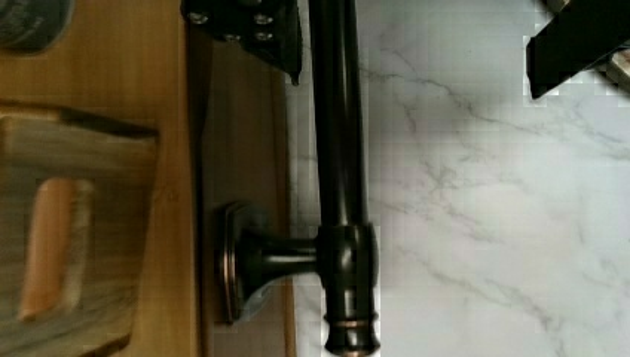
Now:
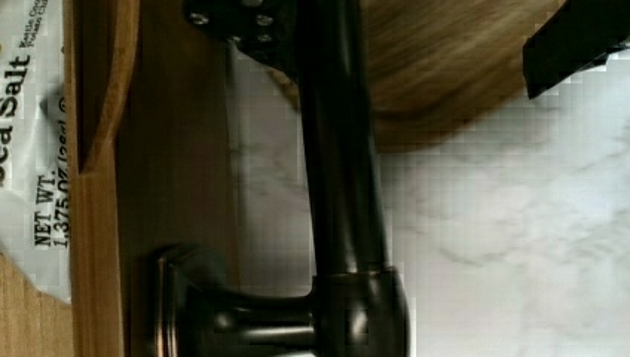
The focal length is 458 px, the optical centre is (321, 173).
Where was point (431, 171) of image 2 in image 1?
out of view
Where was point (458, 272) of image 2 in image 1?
out of view
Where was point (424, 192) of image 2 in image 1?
out of view
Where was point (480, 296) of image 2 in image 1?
out of view
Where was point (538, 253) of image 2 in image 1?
out of view
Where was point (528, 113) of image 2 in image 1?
out of view
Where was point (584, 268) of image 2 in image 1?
out of view
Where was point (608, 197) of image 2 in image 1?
out of view
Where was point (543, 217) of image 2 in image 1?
out of view
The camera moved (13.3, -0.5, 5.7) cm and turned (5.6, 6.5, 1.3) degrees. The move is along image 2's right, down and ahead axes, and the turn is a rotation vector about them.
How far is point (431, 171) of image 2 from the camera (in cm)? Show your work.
In image 1: out of view, so can't triangulate
Depth ≈ 20.9 cm
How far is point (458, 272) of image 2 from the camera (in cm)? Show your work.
In image 1: out of view, so can't triangulate
Depth ≈ 20.3 cm
